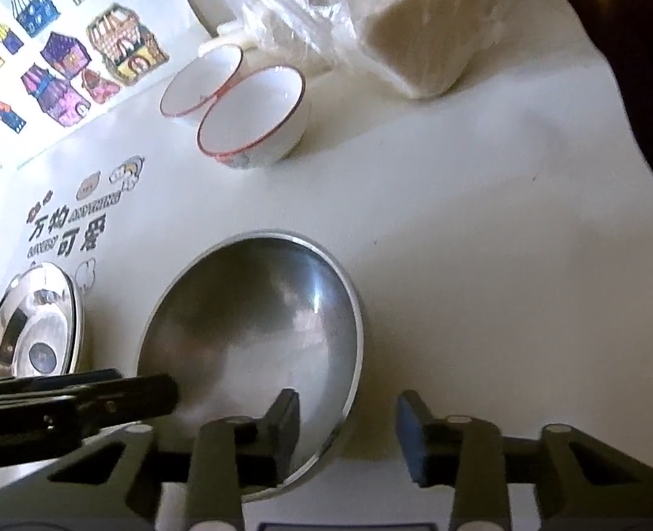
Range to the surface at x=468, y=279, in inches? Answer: 9
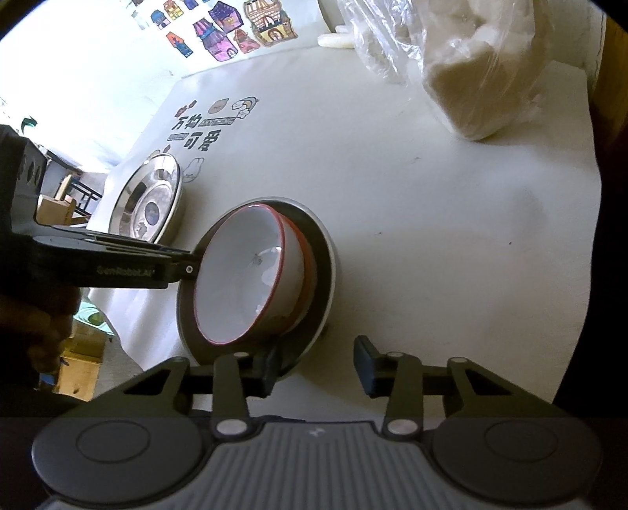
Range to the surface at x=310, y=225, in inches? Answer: 6
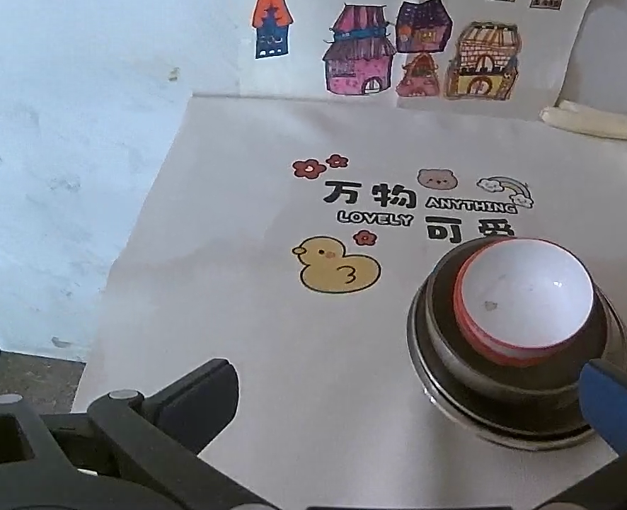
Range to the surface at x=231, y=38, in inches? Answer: 22
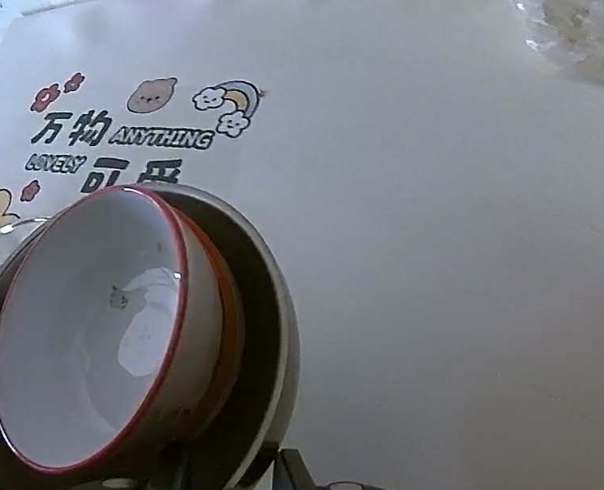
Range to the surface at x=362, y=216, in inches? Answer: 11
